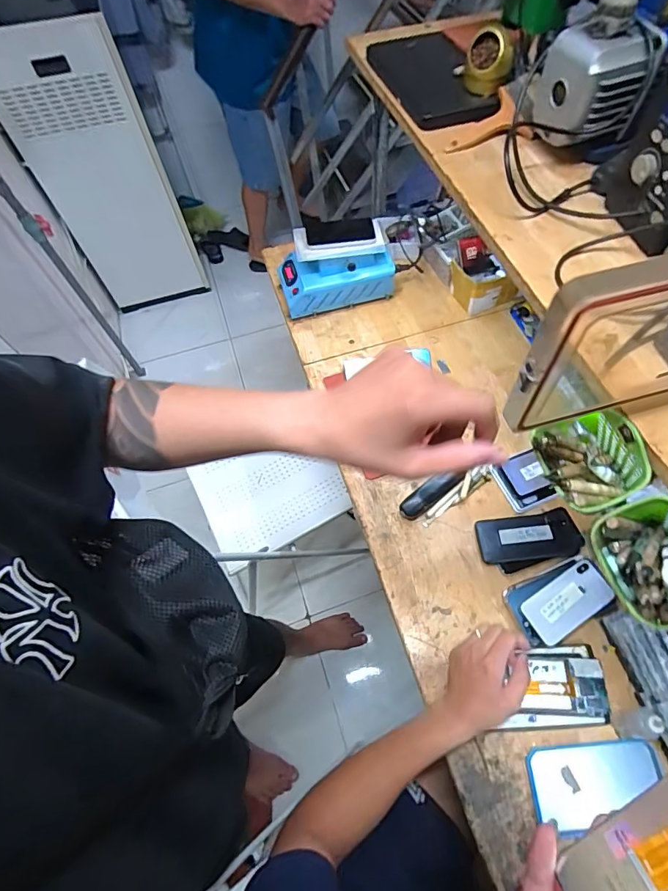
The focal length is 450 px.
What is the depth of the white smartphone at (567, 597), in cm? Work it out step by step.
Edges: (532, 630), (602, 575)
Physical size across the line of sight ≈ 13.4 cm
Size in the image = sqrt((602 - 532)^2 + (630 - 575)^2) = 89 px
Depth = focal length * physical size / size in the image = 450 * 13.4 / 89 = 67.8 cm
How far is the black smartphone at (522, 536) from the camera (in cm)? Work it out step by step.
Edges: (478, 547), (578, 529)
Physical size across the line of sight ≈ 17.1 cm
Size in the image = sqrt((578 - 478)^2 + (547 - 529)^2) = 102 px
Depth = focal length * physical size / size in the image = 450 * 17.1 / 102 = 75.4 cm
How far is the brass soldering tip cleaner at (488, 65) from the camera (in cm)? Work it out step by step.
Edges: (509, 29), (471, 94)
Physical size across the line of sight ≈ 11.1 cm
Size in the image = sqrt((509 - 471)^2 + (94 - 29)^2) = 75 px
Depth = focal length * physical size / size in the image = 450 * 11.1 / 75 = 66.6 cm
